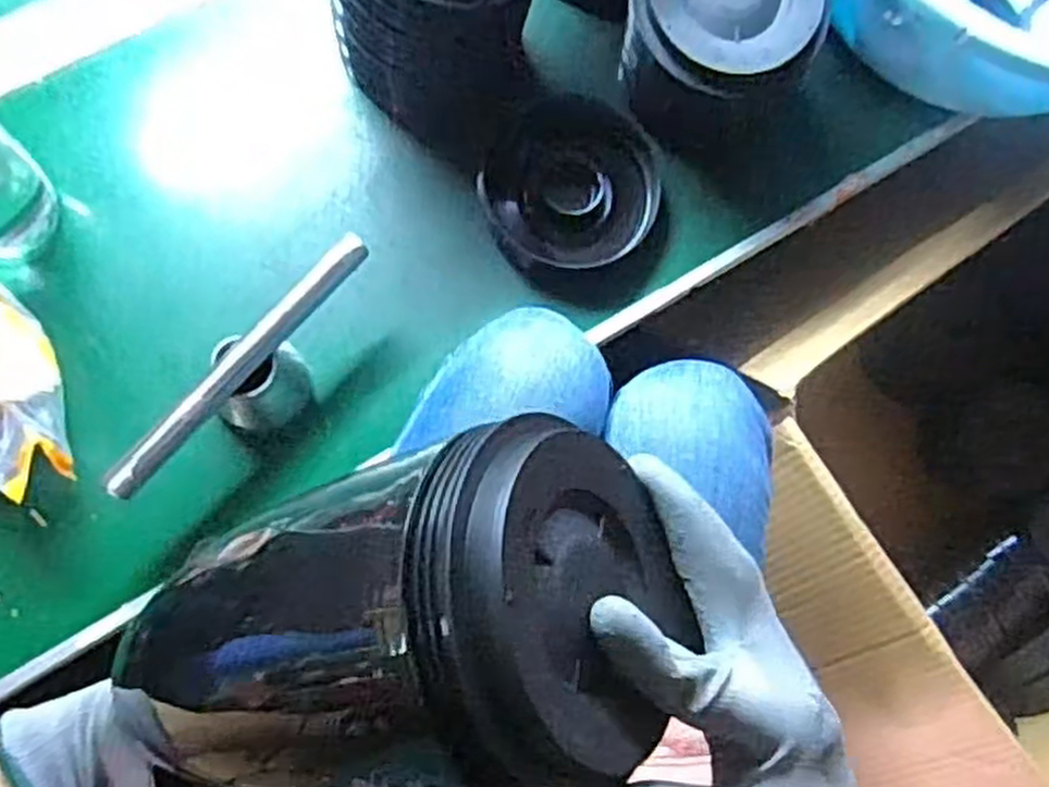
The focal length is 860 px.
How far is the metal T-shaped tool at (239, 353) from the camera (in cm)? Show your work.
Edges: (358, 239), (113, 496)
Physical size across the view ≈ 22.0 cm
Apparent size = √((358 − 113)² + (496 − 239)²) = 355 px
Depth = focal length × physical size / apparent size = 860 × 22.0 / 355 = 53.3 cm
